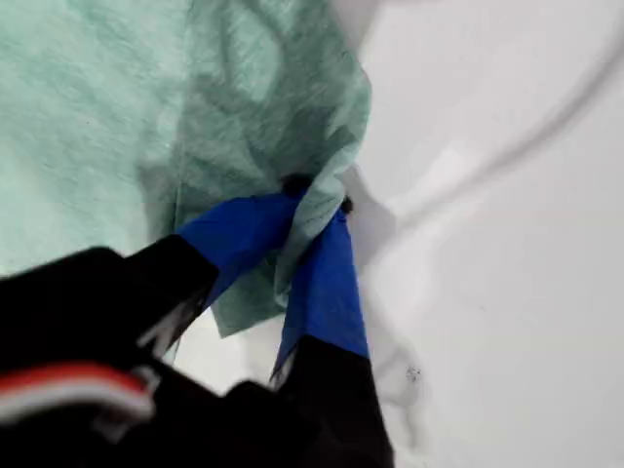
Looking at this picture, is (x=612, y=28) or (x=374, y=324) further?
(x=374, y=324)

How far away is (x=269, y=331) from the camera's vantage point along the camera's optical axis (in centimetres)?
22.5

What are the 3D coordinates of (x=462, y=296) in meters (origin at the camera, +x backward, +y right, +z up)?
(-0.186, 0.060, -0.024)

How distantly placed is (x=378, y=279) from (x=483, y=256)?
41 mm

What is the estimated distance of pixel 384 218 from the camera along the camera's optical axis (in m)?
0.178

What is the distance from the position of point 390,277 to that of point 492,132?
0.223 feet

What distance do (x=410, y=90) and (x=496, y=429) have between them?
0.518ft

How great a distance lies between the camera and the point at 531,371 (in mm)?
196

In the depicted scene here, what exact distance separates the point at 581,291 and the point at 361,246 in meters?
0.080

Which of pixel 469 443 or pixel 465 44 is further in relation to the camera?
pixel 469 443

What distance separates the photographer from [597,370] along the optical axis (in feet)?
0.616

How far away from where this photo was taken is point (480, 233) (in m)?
0.170

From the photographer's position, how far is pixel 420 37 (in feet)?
0.470

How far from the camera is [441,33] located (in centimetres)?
14.1

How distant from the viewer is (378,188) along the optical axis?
17.2 cm

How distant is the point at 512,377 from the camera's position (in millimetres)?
200

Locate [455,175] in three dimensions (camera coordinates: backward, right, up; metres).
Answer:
(-0.162, 0.050, 0.020)

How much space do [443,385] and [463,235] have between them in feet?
0.255

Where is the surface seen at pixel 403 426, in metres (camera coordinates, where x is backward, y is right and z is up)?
(-0.233, 0.046, -0.093)

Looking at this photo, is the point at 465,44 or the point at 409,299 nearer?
the point at 465,44

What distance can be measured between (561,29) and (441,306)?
0.344 ft
